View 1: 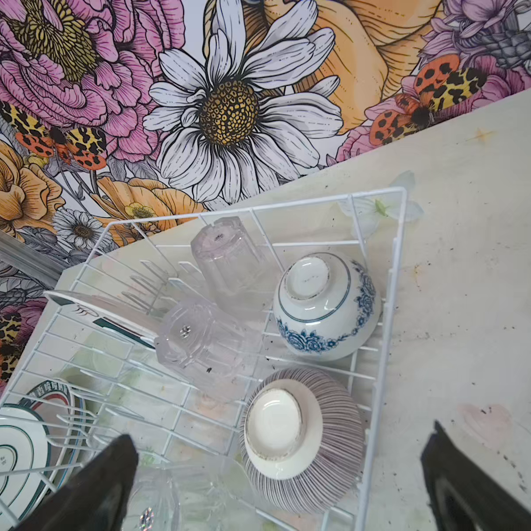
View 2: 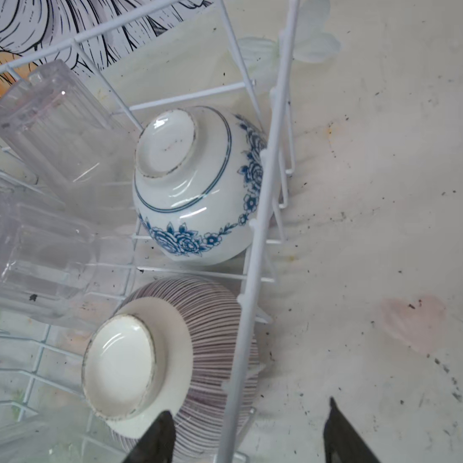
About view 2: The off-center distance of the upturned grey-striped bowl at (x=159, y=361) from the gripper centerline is 1.7 inches to the left.
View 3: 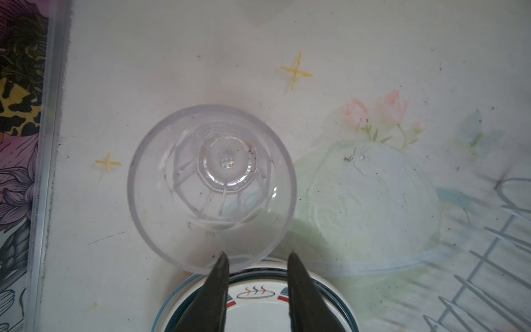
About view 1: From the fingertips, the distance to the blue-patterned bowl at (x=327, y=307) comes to 7.1 inches.
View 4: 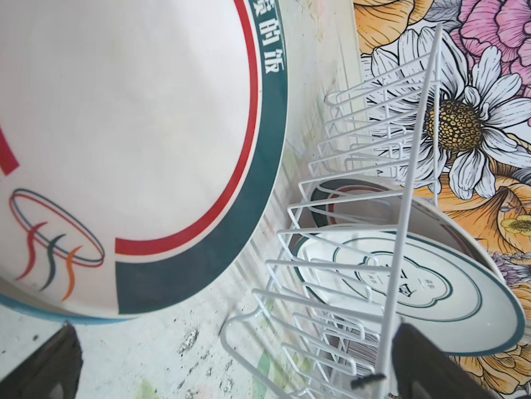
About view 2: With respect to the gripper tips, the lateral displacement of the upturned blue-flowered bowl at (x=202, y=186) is 1.0 inches to the left.
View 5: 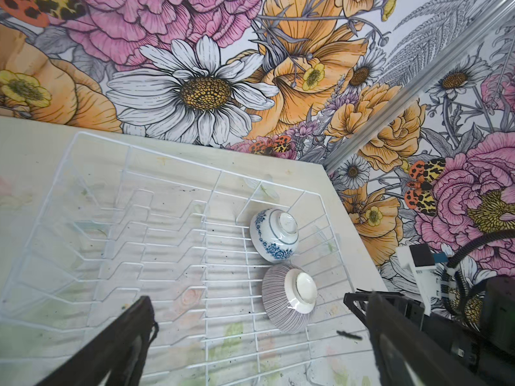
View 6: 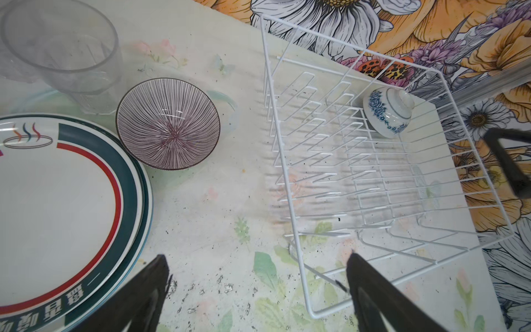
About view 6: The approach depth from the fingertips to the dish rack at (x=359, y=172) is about 11.0 inches.
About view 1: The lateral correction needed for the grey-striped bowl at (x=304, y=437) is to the right.
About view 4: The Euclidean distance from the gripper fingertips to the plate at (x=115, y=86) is 4.5 inches.
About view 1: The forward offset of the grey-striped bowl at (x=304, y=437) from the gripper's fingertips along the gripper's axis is 3.4 inches.
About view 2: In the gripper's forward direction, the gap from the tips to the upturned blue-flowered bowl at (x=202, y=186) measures 4.2 inches.
